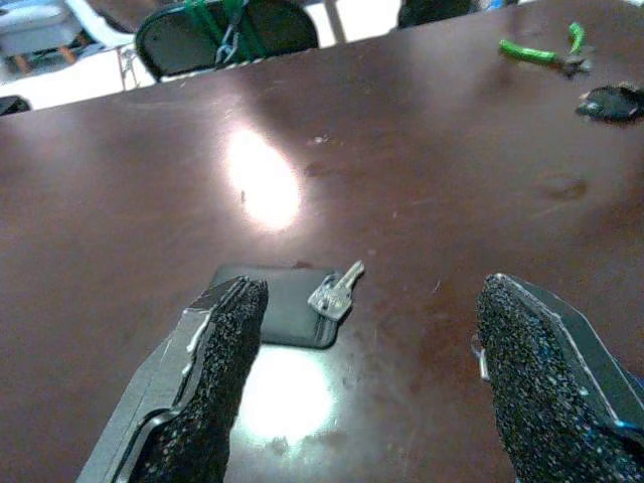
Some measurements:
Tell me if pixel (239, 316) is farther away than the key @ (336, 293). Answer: no
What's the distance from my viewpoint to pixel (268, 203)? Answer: Pixel (268, 203) sits about 382mm away.
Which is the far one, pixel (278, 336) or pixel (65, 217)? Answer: Pixel (65, 217) lies farther out.
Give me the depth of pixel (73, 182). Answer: Estimated at 461mm.
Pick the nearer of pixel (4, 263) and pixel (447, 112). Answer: Pixel (4, 263) is nearer.
